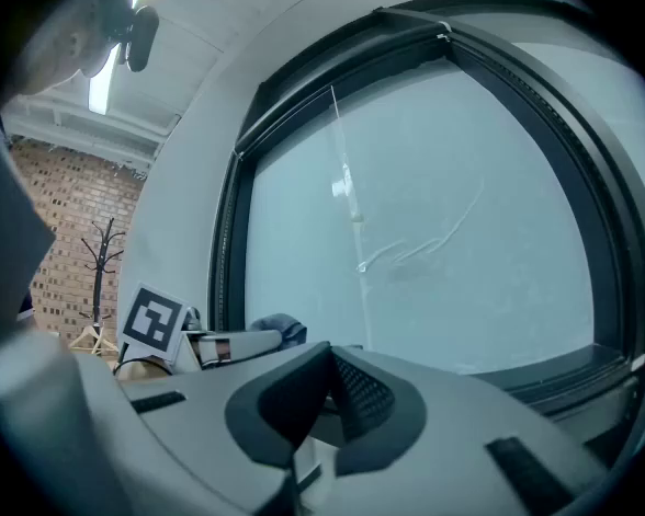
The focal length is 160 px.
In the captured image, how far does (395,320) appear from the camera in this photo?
9.36 inches

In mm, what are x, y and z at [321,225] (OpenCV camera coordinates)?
(-1, -72, 358)

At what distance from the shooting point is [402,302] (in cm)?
23.8

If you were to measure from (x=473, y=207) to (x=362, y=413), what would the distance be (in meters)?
0.29

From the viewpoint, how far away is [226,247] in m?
0.47

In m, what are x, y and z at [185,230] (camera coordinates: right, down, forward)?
(-0.434, -0.090, 0.440)

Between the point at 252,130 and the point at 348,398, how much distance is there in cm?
72.6

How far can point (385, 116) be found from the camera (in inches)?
12.11

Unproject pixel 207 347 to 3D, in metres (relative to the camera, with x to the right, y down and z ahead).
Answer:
(-0.123, 0.095, 0.143)

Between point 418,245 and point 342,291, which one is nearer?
point 418,245

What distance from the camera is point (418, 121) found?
0.26 m

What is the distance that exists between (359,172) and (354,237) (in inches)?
5.69

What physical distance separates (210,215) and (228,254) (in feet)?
0.59

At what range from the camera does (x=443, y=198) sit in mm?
223

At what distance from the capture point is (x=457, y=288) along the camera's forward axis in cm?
19.4

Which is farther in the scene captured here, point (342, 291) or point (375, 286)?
point (342, 291)

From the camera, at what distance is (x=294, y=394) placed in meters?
0.07

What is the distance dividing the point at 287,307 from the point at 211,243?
36.3 cm

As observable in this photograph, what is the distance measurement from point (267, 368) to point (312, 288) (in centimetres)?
27.7

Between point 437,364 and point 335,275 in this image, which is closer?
point 437,364

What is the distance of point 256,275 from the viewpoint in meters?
0.47

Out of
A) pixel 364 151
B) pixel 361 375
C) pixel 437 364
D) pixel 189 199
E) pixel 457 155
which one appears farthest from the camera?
pixel 189 199

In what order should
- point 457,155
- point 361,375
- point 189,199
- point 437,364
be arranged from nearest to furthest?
1. point 361,375
2. point 437,364
3. point 457,155
4. point 189,199
